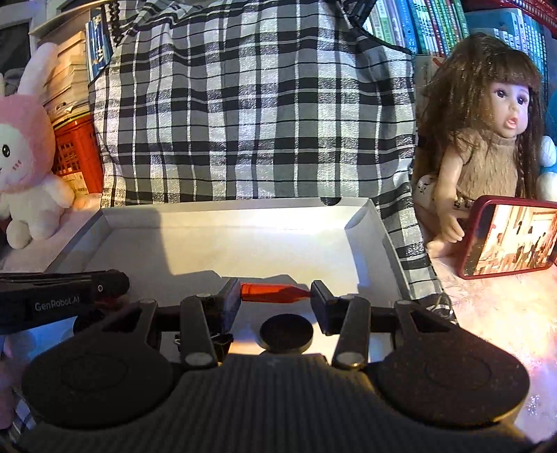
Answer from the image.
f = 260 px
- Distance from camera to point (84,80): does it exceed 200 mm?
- yes
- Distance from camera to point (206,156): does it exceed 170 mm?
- yes
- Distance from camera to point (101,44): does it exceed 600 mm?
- no
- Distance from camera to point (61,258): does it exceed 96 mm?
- yes
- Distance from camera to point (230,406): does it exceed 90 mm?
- no
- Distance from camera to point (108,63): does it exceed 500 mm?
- no
